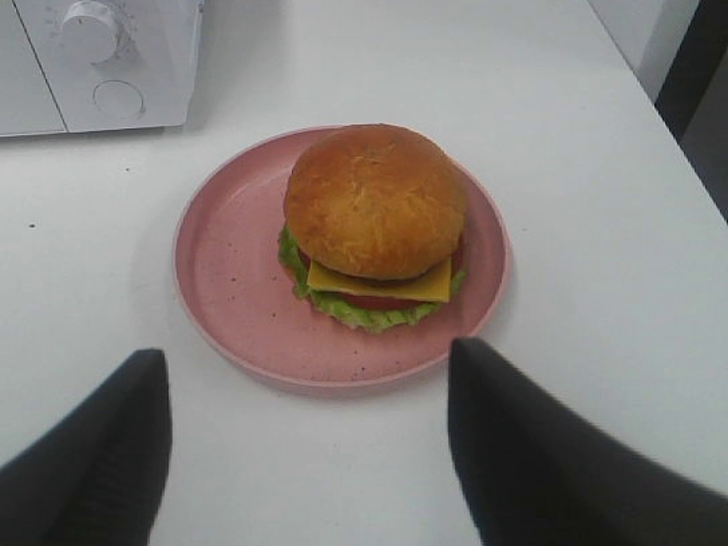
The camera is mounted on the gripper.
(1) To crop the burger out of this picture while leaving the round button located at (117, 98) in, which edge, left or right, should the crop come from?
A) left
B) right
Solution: B
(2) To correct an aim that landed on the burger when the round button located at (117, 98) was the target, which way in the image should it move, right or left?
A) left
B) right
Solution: A
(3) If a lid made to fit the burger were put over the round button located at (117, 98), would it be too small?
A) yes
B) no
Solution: B
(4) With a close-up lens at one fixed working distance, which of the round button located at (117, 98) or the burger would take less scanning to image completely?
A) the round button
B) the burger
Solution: A
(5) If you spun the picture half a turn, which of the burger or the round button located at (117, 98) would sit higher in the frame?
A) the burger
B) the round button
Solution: A
